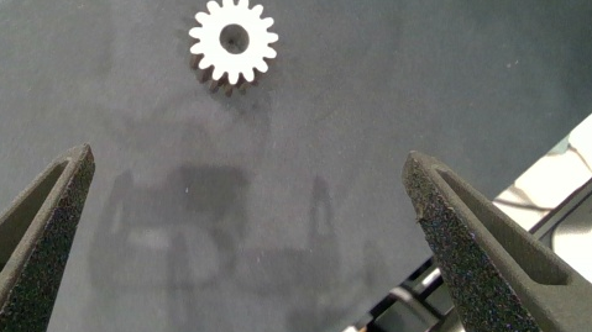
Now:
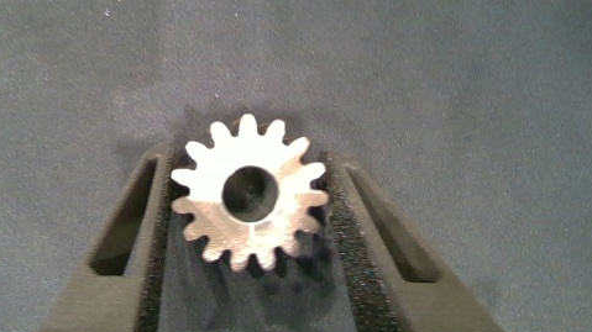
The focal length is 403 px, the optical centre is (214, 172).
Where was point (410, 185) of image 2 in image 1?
[363, 65]
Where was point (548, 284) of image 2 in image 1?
[443, 139]
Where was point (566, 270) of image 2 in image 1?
[454, 131]
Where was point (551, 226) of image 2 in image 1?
[446, 102]
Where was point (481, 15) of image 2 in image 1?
out of view
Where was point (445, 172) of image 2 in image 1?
[384, 60]
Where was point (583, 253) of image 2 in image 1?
[465, 122]
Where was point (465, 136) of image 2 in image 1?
[397, 40]
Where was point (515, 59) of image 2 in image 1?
out of view
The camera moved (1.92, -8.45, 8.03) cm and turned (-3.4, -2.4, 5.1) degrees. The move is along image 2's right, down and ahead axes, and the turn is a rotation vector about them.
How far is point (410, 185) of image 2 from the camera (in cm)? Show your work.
Same point in image 1: (363, 65)
Lens distortion: small
Without the rotation = (363, 65) rotated by (3.4, 2.4, -5.1) degrees = (374, 23)
Disparity in y = 23 − 185 = -162 px
Pixels from centre = 23 − 172 = -149 px
Depth = (focal length × move down − pixels from centre × move ahead) ÷ disparity = (403 × (-8.45) − (-149) × 8.03) ÷ (-162) = (-3405.35 − (-1196.47)) ÷ (-162) = -2208.88 ÷ (-162) = 13.6 cm
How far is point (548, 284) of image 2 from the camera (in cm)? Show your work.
Same point in image 1: (443, 139)
Lens distortion: small
Without the rotation = (443, 139) rotated by (3.4, 2.4, -5.1) degrees = (463, 92)
Disparity in y = 92 − 284 = -192 px
Pixels from centre = 92 − 172 = -80 px
Depth = (focal length × move down − pixels from centre × move ahead) ÷ disparity = (403 × (-8.45) − (-80) × 8.03) ÷ (-192) = (-3405.35 − (-642.4)) ÷ (-192) = -2762.95 ÷ (-192) = 14.4 cm
